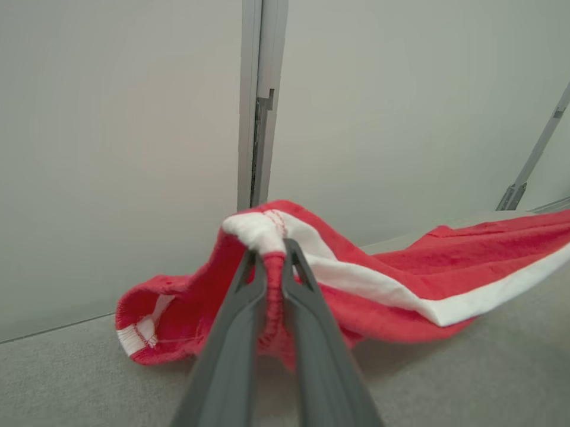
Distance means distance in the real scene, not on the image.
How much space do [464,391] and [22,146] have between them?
0.557 metres

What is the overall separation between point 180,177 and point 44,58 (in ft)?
0.744

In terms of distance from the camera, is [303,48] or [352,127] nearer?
[303,48]

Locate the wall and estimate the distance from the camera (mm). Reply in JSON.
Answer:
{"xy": [66, 148], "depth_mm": 393}

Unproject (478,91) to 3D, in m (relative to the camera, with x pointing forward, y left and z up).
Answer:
(0.726, -0.475, 0.302)

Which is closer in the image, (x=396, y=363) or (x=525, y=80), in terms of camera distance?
(x=396, y=363)

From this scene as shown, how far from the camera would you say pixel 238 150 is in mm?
523

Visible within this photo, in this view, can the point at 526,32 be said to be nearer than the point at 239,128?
No

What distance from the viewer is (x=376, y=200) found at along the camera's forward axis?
30.08 inches

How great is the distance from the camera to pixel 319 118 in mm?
563

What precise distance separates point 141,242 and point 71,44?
1.021 ft

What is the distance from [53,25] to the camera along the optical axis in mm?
327

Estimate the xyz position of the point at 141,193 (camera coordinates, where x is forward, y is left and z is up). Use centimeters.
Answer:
(47.4, 23.6, 3.3)

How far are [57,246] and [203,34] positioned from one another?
395mm

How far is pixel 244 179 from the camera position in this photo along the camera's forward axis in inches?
22.11

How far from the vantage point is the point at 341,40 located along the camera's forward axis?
0.504 metres

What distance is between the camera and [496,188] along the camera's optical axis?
3.361 ft

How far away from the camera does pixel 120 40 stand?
0.365 meters
